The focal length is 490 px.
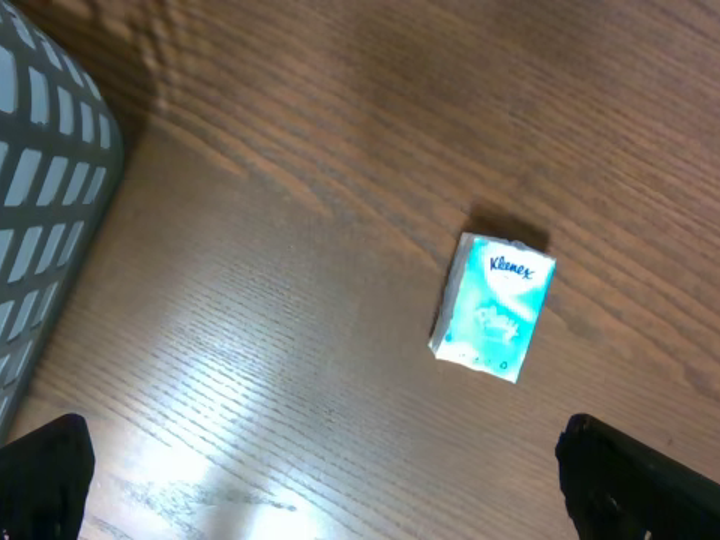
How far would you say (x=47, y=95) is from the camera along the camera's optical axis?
17.5 centimetres

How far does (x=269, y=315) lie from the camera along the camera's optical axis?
306mm

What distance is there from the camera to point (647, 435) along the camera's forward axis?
32.4cm

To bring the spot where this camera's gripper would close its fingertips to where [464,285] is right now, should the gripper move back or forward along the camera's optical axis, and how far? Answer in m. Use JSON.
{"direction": "forward", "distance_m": 0.183}

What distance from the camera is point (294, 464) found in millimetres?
316

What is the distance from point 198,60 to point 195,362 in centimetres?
18.8

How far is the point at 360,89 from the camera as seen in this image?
0.295 m

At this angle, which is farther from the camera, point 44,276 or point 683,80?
point 683,80

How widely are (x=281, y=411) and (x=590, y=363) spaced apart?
199mm

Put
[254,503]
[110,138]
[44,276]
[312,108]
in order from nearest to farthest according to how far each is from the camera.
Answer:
1. [44,276]
2. [110,138]
3. [312,108]
4. [254,503]

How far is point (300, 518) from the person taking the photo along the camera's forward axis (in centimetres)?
32.0

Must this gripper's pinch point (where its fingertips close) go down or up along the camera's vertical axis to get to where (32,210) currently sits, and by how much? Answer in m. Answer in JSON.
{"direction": "up", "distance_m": 0.058}

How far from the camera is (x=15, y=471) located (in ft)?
0.238

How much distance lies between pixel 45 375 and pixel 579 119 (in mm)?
374

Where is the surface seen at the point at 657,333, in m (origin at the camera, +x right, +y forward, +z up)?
(0.185, 0.318, -0.040)

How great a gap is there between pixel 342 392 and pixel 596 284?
0.172 metres

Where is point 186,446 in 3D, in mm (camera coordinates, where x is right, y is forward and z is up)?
(-115, 312, -116)

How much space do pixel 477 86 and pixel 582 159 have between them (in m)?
0.078

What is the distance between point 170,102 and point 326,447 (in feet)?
0.786

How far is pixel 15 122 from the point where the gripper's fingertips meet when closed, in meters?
0.152

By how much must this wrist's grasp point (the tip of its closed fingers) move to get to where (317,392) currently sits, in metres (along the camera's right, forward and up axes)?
(-0.019, 0.218, -0.045)

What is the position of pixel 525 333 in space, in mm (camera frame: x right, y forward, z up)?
(93, 284, -36)

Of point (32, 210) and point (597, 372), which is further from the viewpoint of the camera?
point (597, 372)

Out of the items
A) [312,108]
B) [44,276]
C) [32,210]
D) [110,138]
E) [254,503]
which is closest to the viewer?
[32,210]

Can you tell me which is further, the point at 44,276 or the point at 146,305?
the point at 146,305

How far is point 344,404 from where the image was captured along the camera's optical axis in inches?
12.35

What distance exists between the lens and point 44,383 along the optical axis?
0.995 ft
